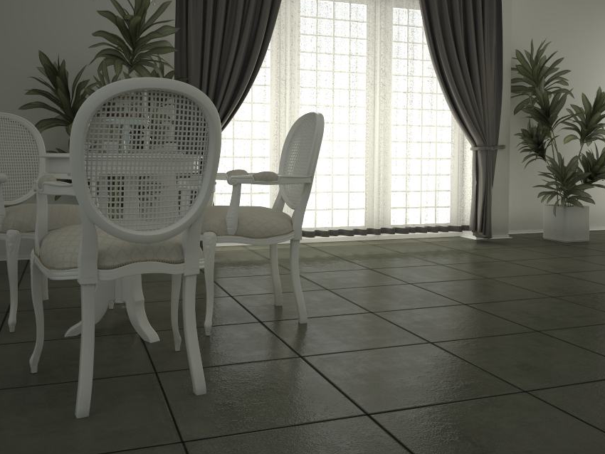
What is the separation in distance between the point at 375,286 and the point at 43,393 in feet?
7.59

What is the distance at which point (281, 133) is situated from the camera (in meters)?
5.64

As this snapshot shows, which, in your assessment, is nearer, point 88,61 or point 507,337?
point 507,337

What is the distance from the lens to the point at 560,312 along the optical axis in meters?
3.43

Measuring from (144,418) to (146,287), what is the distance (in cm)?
203

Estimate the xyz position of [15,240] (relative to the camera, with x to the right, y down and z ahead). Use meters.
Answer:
(-1.33, 0.06, 2.91)

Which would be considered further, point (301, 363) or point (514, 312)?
point (514, 312)

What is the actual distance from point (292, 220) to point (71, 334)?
1.15 m

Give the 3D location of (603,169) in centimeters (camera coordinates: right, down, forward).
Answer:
(299, -58, 622)

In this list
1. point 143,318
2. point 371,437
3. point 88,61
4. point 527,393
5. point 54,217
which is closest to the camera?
point 371,437

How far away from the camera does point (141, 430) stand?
193 centimetres

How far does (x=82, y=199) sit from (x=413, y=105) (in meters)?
4.56

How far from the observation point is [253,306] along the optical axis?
3.51 m

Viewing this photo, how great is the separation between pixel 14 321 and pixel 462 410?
2042 millimetres

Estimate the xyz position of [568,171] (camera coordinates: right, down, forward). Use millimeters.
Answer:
(2642, -549, 6230)

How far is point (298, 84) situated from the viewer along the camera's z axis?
18.3ft

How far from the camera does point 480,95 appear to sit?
603cm

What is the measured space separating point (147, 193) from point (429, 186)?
9.10 feet

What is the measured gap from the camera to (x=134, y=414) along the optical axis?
2042mm

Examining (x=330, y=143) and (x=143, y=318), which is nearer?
(x=143, y=318)

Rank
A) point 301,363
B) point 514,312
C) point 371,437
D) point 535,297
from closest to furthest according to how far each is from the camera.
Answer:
1. point 371,437
2. point 301,363
3. point 514,312
4. point 535,297

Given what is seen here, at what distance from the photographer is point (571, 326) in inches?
123

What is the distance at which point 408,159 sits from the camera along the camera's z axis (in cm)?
602
